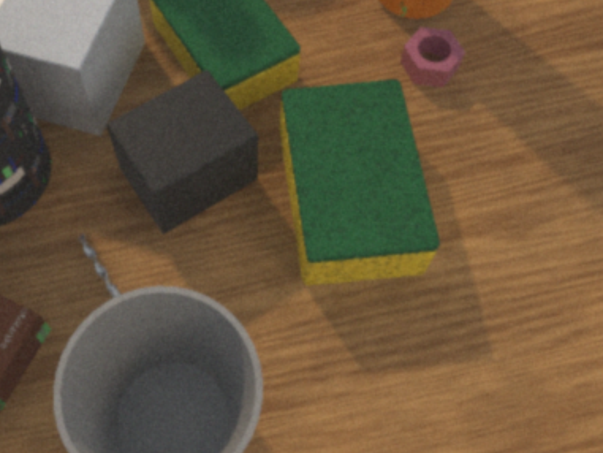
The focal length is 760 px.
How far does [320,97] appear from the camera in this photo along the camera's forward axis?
0.434 m

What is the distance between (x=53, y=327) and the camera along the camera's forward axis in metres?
0.412

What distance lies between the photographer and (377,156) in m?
0.421

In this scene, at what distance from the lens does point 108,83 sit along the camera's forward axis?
0.447 meters

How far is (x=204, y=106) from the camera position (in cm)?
41.3

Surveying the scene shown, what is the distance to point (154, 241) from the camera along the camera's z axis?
43.6cm

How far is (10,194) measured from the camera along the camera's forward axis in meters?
0.406

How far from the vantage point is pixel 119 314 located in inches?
13.70
